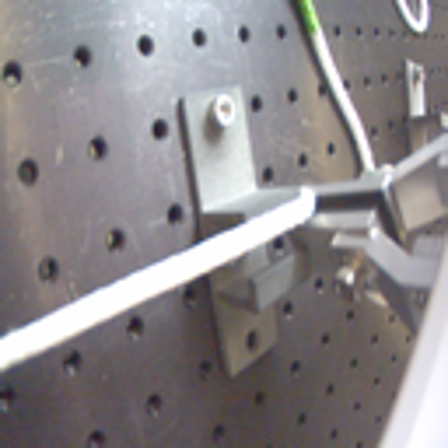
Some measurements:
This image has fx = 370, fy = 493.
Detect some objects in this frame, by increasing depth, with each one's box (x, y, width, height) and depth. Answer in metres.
grey metal bracket: [182, 88, 122, 286], 0.127 m
metal bolt: [210, 94, 24, 36], 0.140 m
green and white cable: [298, 0, 76, 172], 0.189 m

